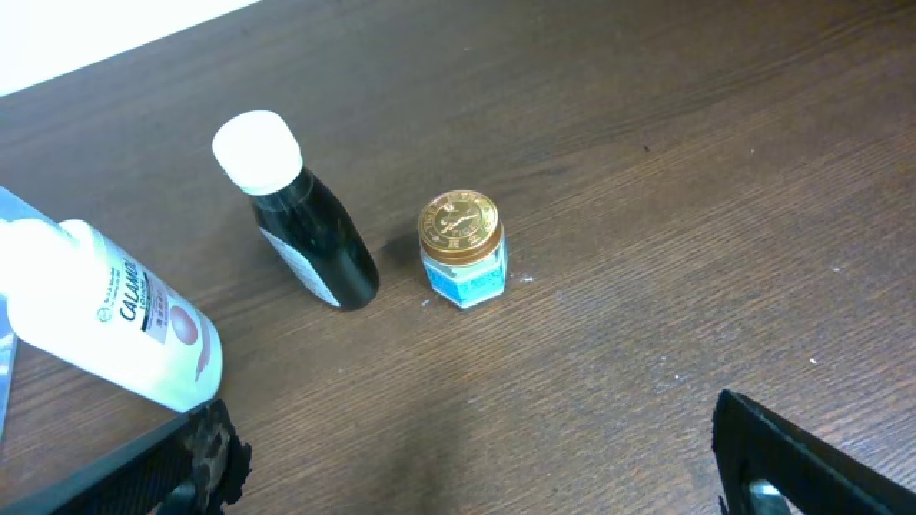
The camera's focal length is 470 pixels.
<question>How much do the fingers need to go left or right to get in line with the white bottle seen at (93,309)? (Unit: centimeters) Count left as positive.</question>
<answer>13.4</answer>
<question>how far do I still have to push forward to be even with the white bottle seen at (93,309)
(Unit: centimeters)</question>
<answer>7.4</answer>
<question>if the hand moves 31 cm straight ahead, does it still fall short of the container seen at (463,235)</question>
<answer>No.</answer>
